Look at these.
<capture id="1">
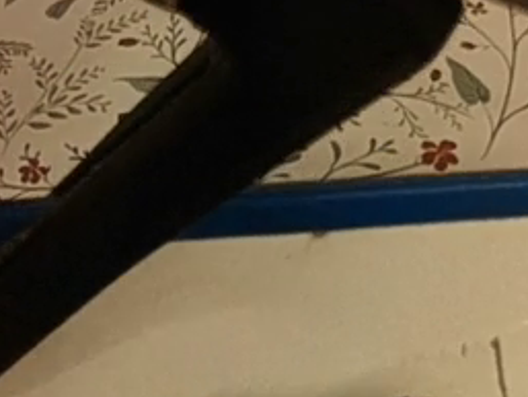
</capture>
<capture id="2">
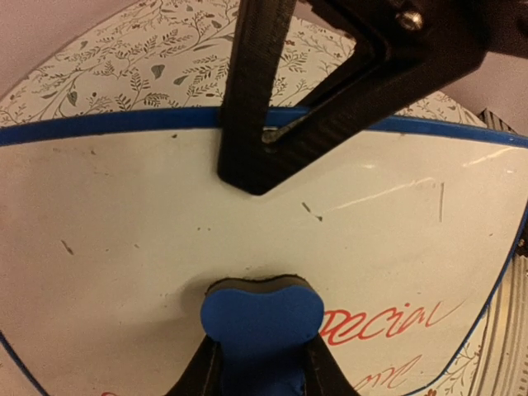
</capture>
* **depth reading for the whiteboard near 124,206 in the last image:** 7.6 cm
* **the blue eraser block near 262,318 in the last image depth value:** 7.8 cm
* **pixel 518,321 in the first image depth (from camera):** 9.2 cm
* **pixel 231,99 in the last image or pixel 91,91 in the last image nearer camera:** pixel 231,99 in the last image
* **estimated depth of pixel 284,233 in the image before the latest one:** 8.7 cm
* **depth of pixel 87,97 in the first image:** 32.0 cm
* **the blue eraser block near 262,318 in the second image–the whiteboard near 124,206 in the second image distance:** 5.2 cm
